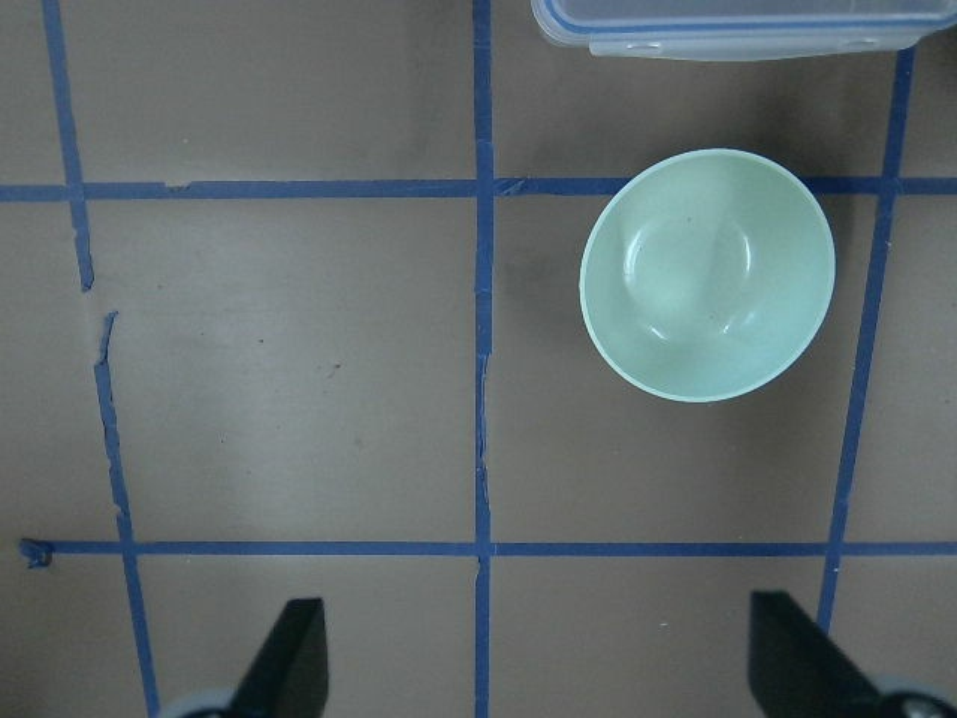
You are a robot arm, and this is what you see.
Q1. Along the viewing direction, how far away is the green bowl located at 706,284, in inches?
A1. Roughly 16.5 inches.

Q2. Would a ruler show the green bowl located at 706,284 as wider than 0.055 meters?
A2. yes

